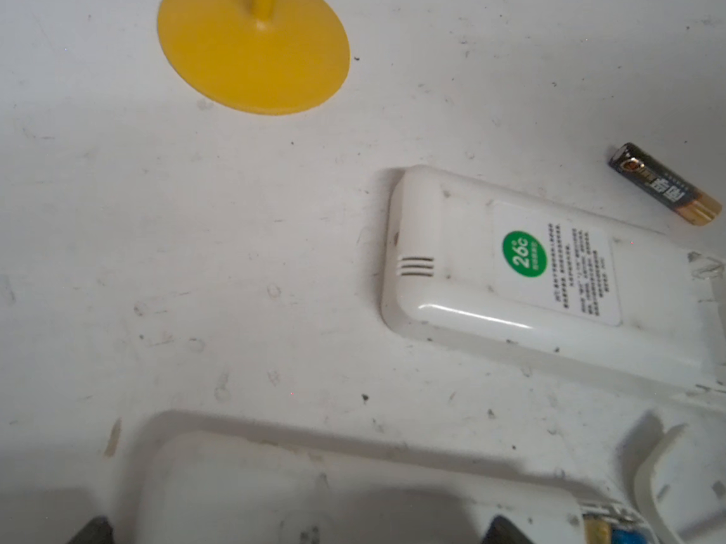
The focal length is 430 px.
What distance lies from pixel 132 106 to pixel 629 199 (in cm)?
19.6

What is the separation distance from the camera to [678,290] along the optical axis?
15.4cm

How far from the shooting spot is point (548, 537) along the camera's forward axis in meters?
0.109

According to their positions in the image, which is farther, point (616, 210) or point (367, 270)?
point (616, 210)

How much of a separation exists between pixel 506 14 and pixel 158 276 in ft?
0.673

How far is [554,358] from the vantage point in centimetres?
13.6

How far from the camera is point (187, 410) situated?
105 millimetres

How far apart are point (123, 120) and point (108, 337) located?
7.0 cm

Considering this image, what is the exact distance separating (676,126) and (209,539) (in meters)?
0.256

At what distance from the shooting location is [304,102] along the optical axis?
0.159 metres

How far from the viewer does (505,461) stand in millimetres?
129

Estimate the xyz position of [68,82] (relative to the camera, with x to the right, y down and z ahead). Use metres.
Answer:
(-0.099, -0.060, 0.132)

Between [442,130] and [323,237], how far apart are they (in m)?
0.071

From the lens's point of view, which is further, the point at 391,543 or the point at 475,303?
the point at 475,303

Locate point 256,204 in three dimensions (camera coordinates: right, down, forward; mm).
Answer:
(-35, -21, 136)

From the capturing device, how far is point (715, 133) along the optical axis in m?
0.237

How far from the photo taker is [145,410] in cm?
10.1

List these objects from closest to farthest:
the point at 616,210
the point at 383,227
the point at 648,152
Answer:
the point at 383,227 → the point at 616,210 → the point at 648,152

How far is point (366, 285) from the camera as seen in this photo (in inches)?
5.42

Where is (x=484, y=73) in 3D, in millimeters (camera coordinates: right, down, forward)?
(50, -81, 201)

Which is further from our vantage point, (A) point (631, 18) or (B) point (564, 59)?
(A) point (631, 18)

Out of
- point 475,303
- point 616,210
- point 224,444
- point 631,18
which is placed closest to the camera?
point 224,444

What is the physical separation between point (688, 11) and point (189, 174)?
0.991 ft
